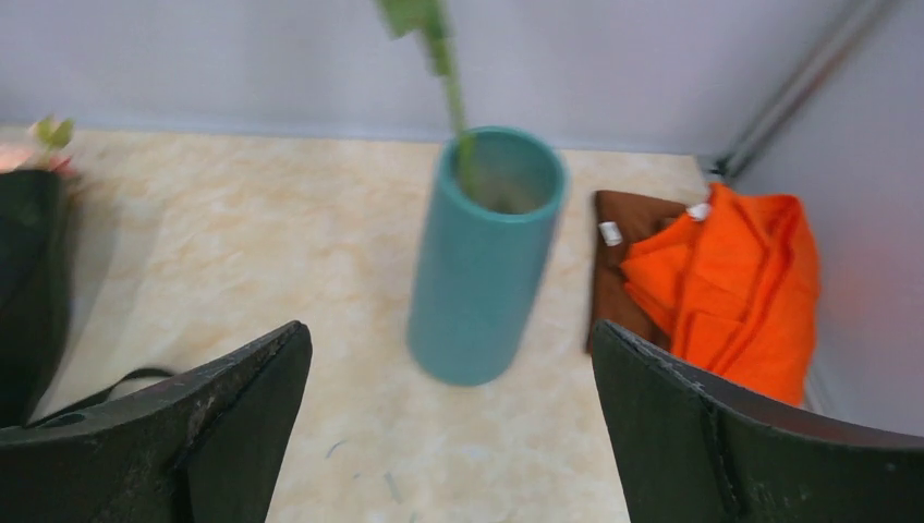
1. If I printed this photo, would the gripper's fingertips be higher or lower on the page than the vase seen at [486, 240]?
lower
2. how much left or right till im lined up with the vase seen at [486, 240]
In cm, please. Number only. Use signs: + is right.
1.7
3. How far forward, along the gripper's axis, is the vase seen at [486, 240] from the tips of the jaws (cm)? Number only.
8.8
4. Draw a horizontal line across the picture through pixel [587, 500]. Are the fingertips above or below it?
above
